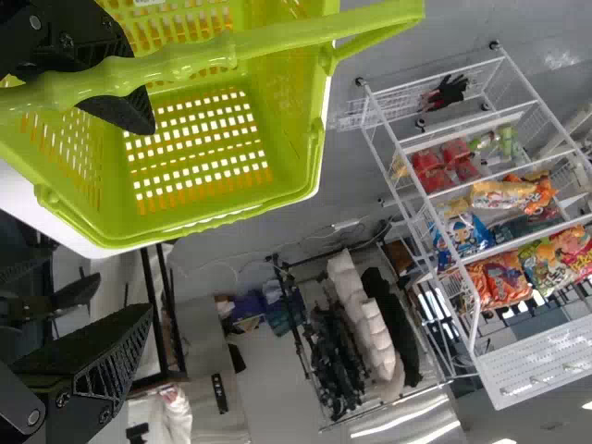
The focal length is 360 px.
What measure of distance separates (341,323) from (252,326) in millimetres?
1544

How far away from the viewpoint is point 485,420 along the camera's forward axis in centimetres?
576.8

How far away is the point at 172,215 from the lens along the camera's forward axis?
1.407ft

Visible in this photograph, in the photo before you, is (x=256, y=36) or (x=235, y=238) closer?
(x=256, y=36)

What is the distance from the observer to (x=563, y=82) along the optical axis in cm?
234.8

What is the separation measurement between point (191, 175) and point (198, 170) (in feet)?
0.036

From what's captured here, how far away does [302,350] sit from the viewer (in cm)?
344.4

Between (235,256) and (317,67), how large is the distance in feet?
9.891

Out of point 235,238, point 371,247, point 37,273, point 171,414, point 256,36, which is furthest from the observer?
point 371,247

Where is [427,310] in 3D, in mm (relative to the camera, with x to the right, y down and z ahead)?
(1632, 1133, 4460)

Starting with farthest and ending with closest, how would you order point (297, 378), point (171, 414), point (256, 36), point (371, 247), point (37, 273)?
point (297, 378) > point (371, 247) > point (171, 414) > point (37, 273) > point (256, 36)

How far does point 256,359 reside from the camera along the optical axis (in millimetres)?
4835

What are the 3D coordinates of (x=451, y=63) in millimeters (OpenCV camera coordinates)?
(786, -780, 1811)

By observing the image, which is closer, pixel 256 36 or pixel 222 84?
pixel 256 36

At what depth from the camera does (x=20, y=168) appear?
0.274 meters

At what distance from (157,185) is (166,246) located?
1999mm

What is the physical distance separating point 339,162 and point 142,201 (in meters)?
2.042

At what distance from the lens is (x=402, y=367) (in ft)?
10.131

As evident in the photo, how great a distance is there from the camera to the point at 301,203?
2.744 metres

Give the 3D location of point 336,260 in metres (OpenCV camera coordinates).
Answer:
(0.380, 0.390, 3.383)

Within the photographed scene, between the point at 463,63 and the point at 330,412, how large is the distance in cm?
287.3

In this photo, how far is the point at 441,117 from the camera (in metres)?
2.178
